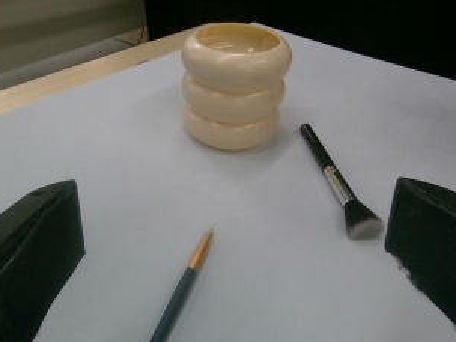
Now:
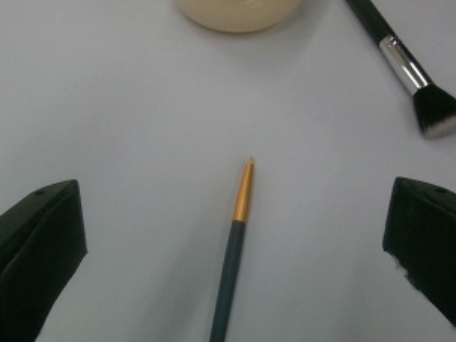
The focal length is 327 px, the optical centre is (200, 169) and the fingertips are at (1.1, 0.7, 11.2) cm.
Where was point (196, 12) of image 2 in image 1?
[197, 133]
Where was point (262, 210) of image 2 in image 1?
[213, 267]
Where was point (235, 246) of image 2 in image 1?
[183, 286]
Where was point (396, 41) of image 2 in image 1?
[334, 169]
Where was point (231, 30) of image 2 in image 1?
[219, 147]
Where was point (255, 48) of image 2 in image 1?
[235, 161]
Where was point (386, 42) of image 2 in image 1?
[328, 169]
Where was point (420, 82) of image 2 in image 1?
[348, 197]
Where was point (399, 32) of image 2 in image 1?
[337, 164]
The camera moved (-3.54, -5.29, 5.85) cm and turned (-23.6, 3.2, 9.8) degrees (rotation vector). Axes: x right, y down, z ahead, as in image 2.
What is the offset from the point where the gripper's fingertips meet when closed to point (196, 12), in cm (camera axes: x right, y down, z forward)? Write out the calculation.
Match in image 1: (197, 133)
Lens distortion: small
With the camera's turn undone = (197, 133) rotated by (23.6, -3.2, -9.8) degrees = (157, -16)
Disparity in x = 157 − 196 = -39 px
Pixels from centre = 157 − 200 = -43 px
Depth = (focal length × move right − pixels from centre × move ahead) ÷ disparity = (327 × (-3.54) − (-43) × 5.85) ÷ (-39) = (-1157.58 − (-251.55)) ÷ (-39) = -906.03 ÷ (-39) = 23.2 cm
Right of the camera = (x − centre x) × depth ÷ focal length = (196 − 200) × 23.2 ÷ 327 = -0.3 cm
Down from the camera = (y − centre y) × depth ÷ focal length = (12 − 169) × 23.2 ÷ 327 = -11.1 cm
Offset = (right, down, depth) − fingertips = (-0.3, -11.1, 23.2) − (1.1, 0.7, 11.2) = (-1.4, -11.8, 12.0) cm
If I closed now, would that point be between the fingertips? no
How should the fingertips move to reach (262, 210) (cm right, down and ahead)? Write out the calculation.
Match in image 1: (213, 267)
Lens distortion: small
With the camera's turn undone = (213, 267) rotated by (23.6, -3.2, -9.8) degrees = (199, 128)
Disparity in y = 128 − 210 = -82 px
Pixels from centre = 128 − 169 = -41 px
Depth = (focal length × move down − pixels from centre × move ahead) ÷ disparity = (327 × (-5.29) − (-41) × 5.85) ÷ (-82) = (-1729.83 − (-239.85)) ÷ (-82) = -1489.98 ÷ (-82) = 18.2 cm
Right of the camera = (x − centre x) × depth ÷ focal length = (262 − 200) × 18.2 ÷ 327 = 3.5 cm
Down from the camera = (y − centre y) × depth ÷ focal length = (210 − 169) × 18.2 ÷ 327 = 2.3 cm
Offset = (right, down, depth) − fingertips = (3.5, 2.3, 18.2) − (1.1, 0.7, 11.2) = (2.4, 1.6, 7.0) cm
If I closed now, would that point be between the fingertips? no
